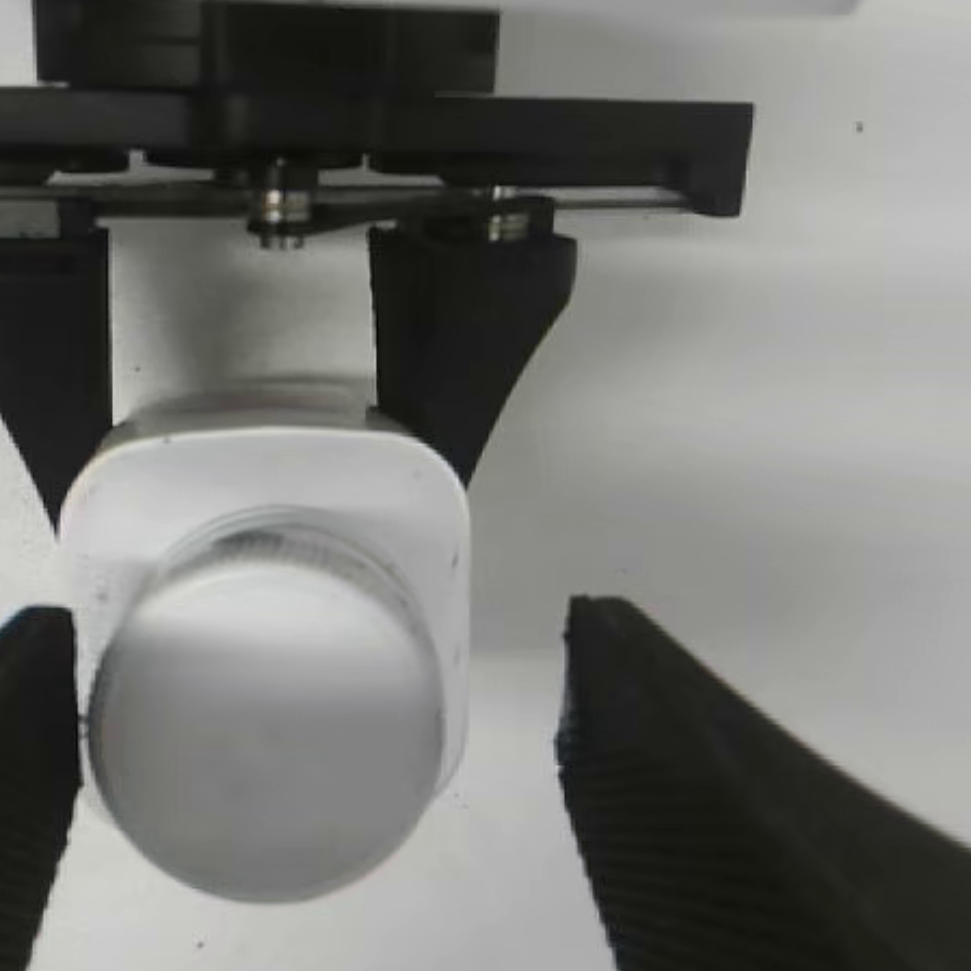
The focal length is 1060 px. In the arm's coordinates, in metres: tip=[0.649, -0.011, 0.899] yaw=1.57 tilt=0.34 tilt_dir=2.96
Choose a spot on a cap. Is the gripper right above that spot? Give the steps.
Cap: at (267, 729)
Spot straight below the gripper: (325, 682)
Gap right in the picture: about -0.007 m
Gap up in the picture: about -0.003 m
Picture right, in the arm's axes = (cos(yaw), sin(yaw)) = (cos(1.57), sin(1.57)) = (0.001, 1.000)
Picture up, in the arm's axes = (-sin(yaw), cos(yaw)) = (-1.000, 0.001)
Move = gap right * picture right + gap up * picture up = -0.007 * (0.001, 1.000) + (-0.003) * (-1.000, 0.001) = (0.003, -0.007) m
Target = tip + move = (0.649, -0.011) + (0.003, -0.007) = (0.652, -0.018) m
Length of the move = sqrt(0.003^2 + (-0.007)^2) = 0.008 m
Lined up (within 0.02 m)? 0.008 < 0.02, so yes
